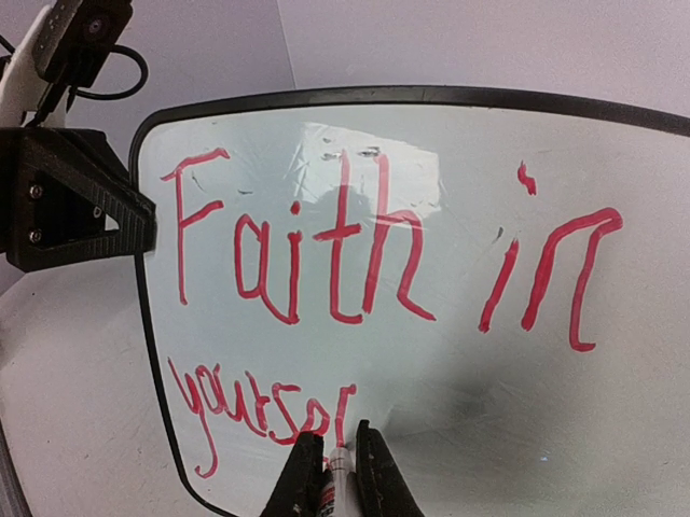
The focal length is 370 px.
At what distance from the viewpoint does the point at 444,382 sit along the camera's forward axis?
10.8cm

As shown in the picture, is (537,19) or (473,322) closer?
(473,322)

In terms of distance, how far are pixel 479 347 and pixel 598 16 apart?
1.625 ft

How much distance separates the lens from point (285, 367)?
0.416 ft

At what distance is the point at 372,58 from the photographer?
23.46 inches

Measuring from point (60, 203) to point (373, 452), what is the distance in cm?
16.1

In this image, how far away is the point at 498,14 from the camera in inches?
16.10

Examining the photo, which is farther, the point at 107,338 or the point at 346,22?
the point at 346,22

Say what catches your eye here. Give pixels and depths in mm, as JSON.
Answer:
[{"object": "red marker", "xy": [334, 485], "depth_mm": 78}, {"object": "board", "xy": [431, 355], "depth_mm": 107}]

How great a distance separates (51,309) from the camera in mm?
363

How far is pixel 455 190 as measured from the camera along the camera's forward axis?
94 millimetres

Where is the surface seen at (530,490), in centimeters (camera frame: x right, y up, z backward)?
(7.1, -8.3, -10.6)

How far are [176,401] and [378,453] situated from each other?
0.11m

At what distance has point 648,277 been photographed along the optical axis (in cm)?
8.0

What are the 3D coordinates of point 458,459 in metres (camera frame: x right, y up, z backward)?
(0.042, -0.068, -0.112)

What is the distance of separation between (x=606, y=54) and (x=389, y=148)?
0.48 metres

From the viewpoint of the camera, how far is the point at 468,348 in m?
0.10

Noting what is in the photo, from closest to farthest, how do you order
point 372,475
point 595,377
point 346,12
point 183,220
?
point 372,475
point 595,377
point 183,220
point 346,12
